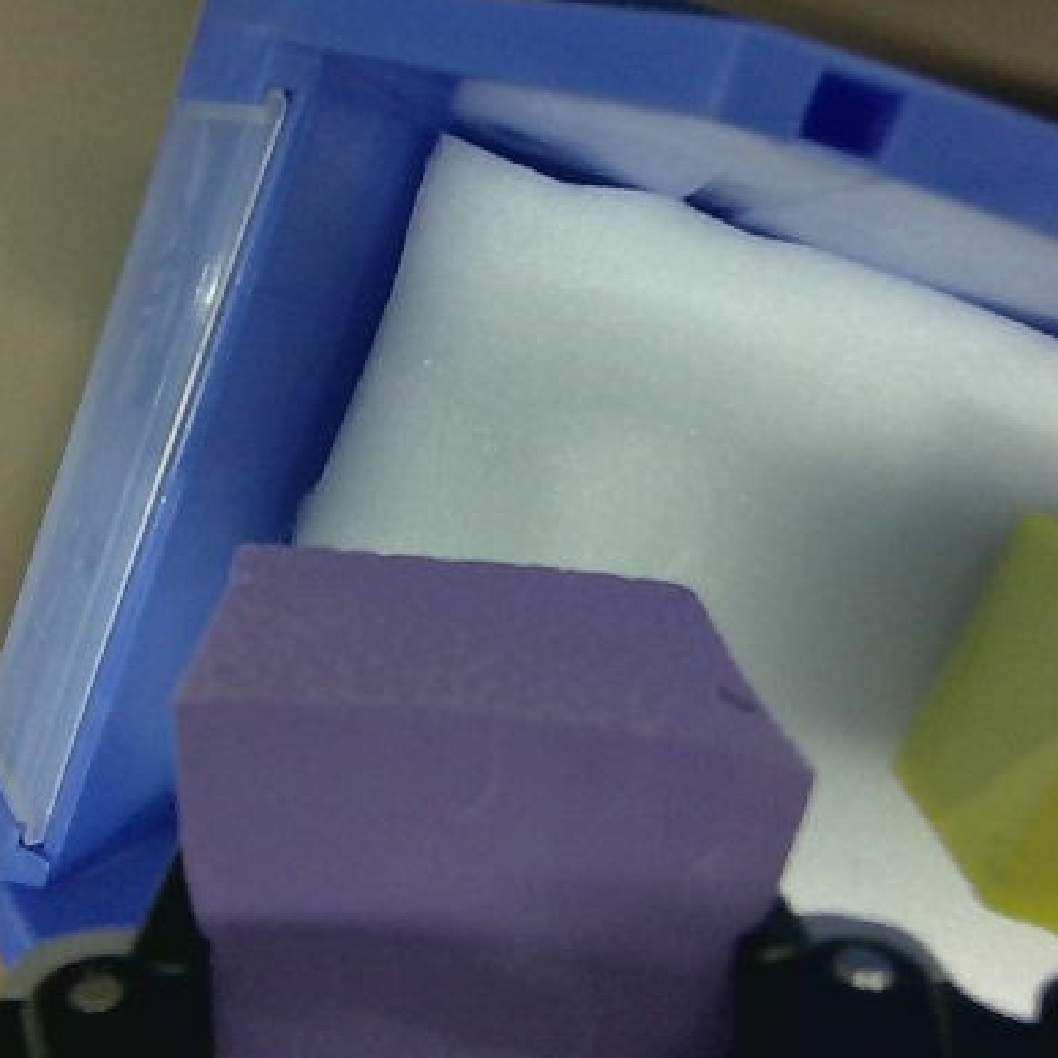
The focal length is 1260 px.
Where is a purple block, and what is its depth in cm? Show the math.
Pixel: (489, 800)
Edge pixels: (181, 803), (803, 803)
Size in the image = 803 - 181 = 622 px
Real size ~ 5.8 cm
Depth = focal length * real size / size in the image = 1260 * 5.8 / 622 = 11.7 cm
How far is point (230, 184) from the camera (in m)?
0.231
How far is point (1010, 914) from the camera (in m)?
0.210
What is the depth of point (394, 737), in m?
0.117
